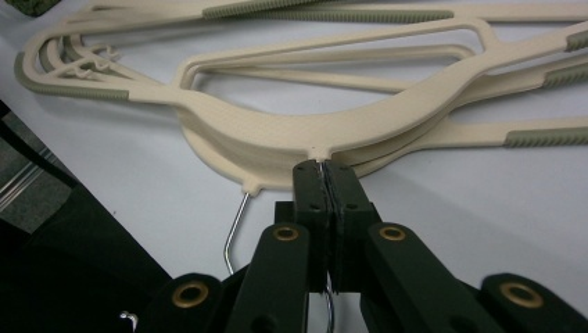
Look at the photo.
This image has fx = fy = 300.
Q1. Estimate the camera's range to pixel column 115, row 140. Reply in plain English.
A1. Pixel column 115, row 140 is at a depth of 17.5 centimeters.

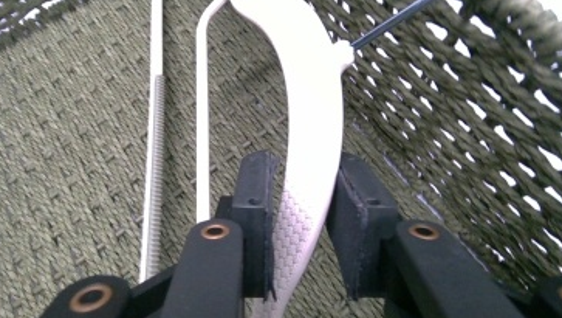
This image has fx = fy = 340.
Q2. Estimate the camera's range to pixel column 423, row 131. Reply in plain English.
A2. Pixel column 423, row 131 is at a depth of 15.5 centimeters.

